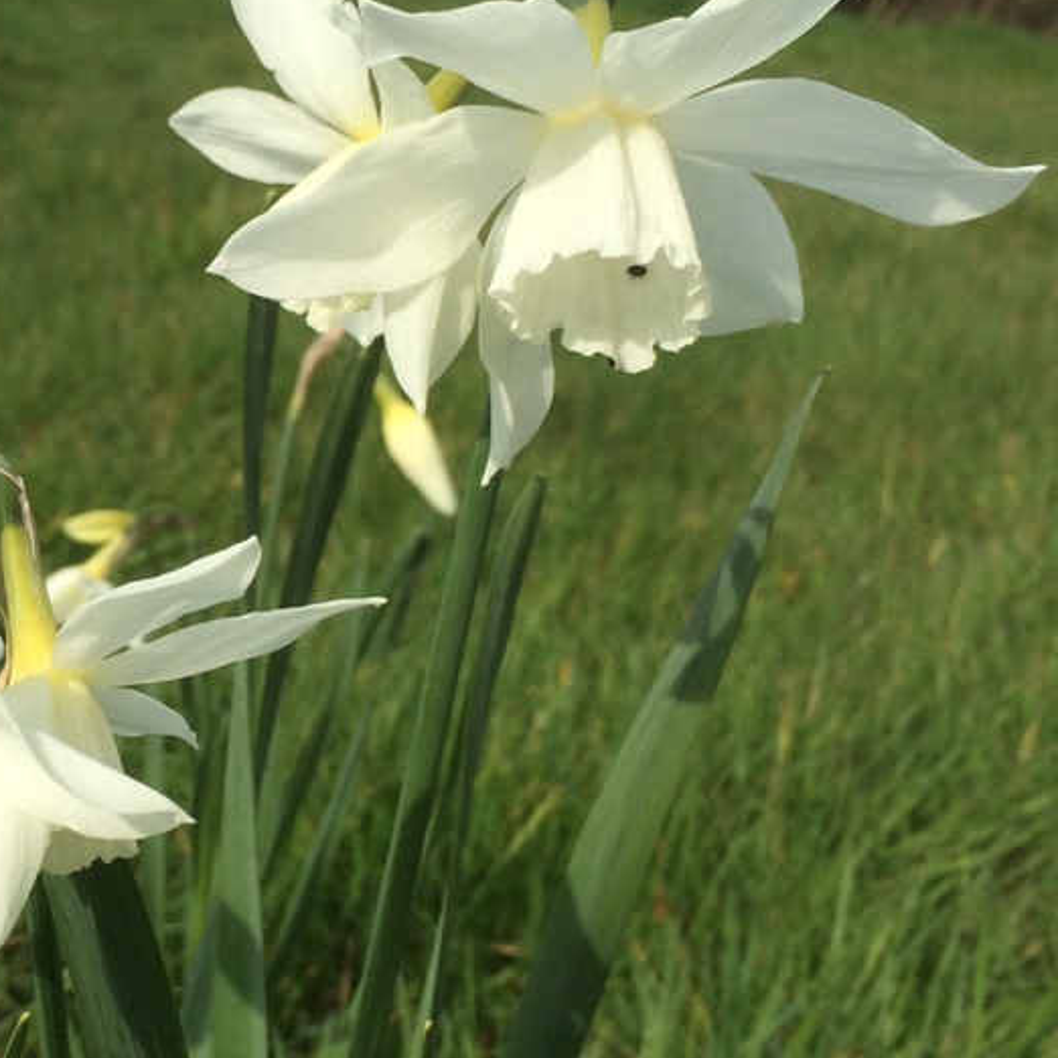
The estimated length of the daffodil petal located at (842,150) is 3.4 cm.
